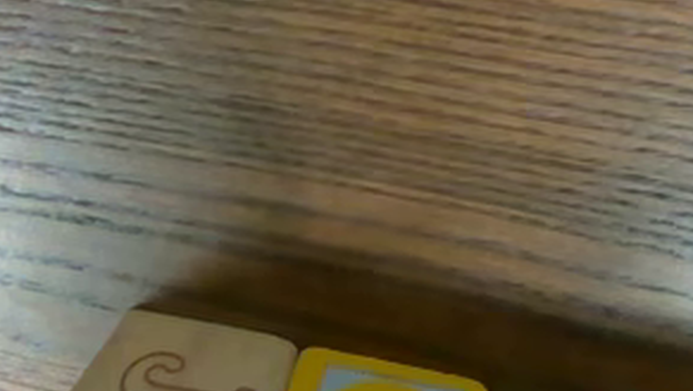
**Along the viewing direction, how far away is the spot at (96,368), in metres? Answer in a sentence.**
The distance from the camera to the spot at (96,368) is 0.11 meters.

**What depth would a depth sensor at the camera report for the spot at (317,222), in metres? Answer in a sentence.**
The depth of the spot at (317,222) is 0.11 meters.

**How long would a straight line from the spot at (608,158) to the spot at (384,98) be, in metres? Answer in a sentence.**
The vector from the spot at (608,158) to the spot at (384,98) has a length of 0.03 meters.

**Kindly provide the distance between the spot at (560,194) and the spot at (317,222). I need it in metres. Answer in a sentence.**
distance from the spot at (560,194) to the spot at (317,222) is roughly 0.04 meters

**I want to know how far the spot at (684,354) is from the spot at (558,346). I need it in metres. Answer in a sentence.**
A string stretched from the spot at (684,354) to the spot at (558,346) would measure 0.02 meters.

**Report the depth value at the spot at (608,158). I need it in metres. Answer in a sentence.**
The depth of the spot at (608,158) is 0.10 meters.

**Please report the distance between the lens and the spot at (560,194). I need it in metres. Answer in a sentence.**
Relative to the camera, the spot at (560,194) sits at a depth of 0.11 meters.

